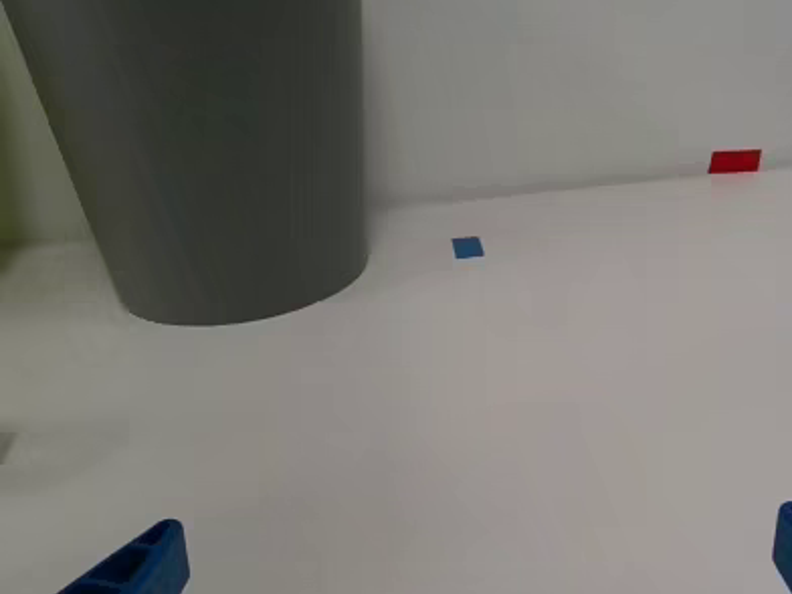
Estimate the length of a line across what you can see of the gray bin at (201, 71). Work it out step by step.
Actual span ≈ 16.8 cm
Edge pixels: (38, 93), (359, 90)
Apparent span = √((359 − 38)² + (93 − 90)²) = 321 px
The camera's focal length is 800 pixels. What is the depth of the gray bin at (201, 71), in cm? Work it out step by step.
Distance from the camera = focal length × actual span / apparent span = 800 × 16.8 / 321 = 41.9 cm
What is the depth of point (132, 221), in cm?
42.4
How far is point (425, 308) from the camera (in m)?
0.454
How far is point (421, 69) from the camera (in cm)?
59.1
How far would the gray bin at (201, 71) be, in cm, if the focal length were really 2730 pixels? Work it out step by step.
Distance from the camera = focal length × actual span / apparent span = 2730 × 16.8 / 321 = 142.9 cm
